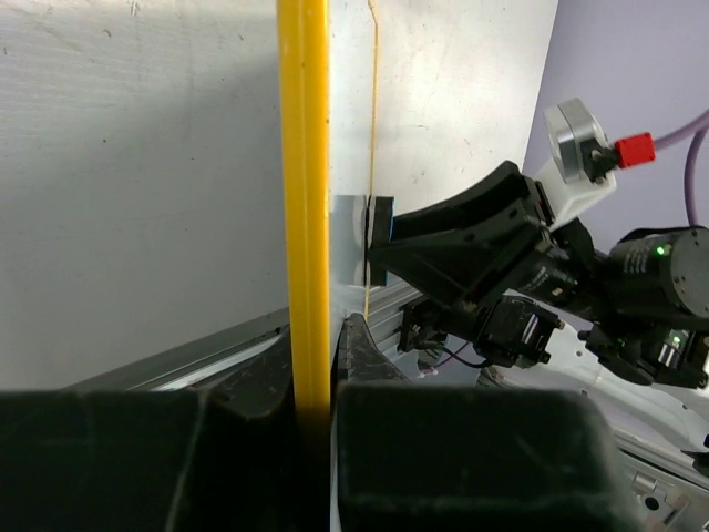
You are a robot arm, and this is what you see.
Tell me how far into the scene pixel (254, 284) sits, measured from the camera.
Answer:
about 13.3 inches
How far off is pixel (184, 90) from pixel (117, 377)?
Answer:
about 7.1 inches
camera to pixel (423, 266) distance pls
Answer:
about 13.2 inches
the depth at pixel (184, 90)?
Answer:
about 9.8 inches
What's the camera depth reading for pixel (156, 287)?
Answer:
about 10.8 inches
